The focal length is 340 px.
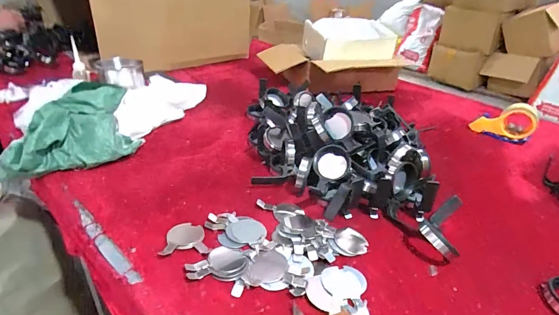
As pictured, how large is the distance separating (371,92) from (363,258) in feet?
2.810

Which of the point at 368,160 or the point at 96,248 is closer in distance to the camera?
the point at 96,248

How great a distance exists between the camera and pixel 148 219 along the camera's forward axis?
0.599 m

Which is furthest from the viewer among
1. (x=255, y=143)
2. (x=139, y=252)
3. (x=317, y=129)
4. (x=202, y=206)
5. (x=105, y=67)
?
(x=105, y=67)

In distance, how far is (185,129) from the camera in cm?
89.0

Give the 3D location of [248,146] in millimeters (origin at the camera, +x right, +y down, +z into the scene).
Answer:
(-76, -28, 828)

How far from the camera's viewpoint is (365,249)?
550mm

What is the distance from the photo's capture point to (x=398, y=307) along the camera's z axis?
457 millimetres

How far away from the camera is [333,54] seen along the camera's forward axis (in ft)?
3.943

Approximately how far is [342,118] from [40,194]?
0.623 meters

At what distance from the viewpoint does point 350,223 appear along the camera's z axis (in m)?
0.612

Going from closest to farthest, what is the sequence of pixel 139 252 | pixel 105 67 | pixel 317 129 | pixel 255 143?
pixel 139 252 < pixel 317 129 < pixel 255 143 < pixel 105 67

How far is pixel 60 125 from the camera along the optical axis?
654 mm

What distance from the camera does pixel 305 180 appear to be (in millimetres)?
649

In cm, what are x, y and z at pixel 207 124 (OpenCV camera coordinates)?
(-19.9, -9.1, 92.6)

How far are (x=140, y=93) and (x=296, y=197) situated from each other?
29.08 inches

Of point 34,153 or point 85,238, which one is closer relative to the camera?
point 85,238

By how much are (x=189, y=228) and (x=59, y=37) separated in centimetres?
171.1

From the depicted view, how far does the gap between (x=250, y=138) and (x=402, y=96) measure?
64.8 centimetres

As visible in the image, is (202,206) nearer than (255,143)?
Yes

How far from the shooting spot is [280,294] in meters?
0.460

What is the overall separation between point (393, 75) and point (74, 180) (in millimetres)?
1039

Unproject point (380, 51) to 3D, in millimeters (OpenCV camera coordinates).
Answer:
(375, -394, 1247)
